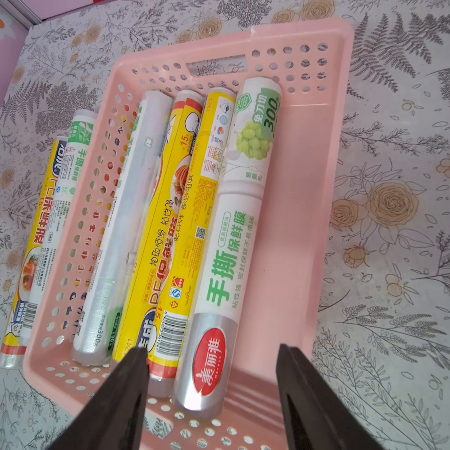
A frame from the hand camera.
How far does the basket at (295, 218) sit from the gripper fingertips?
About 196 millimeters straight-line.
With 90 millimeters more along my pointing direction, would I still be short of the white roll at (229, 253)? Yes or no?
Yes.
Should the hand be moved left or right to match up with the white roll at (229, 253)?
Looks like right.
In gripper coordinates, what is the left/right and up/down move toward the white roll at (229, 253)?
Move 16 millimeters to the right and 39 millimeters down.
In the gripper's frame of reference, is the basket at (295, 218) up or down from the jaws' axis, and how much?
The up/down offset of the basket at (295, 218) from the tool axis, in the end effector's frame, is 27 millimeters down.
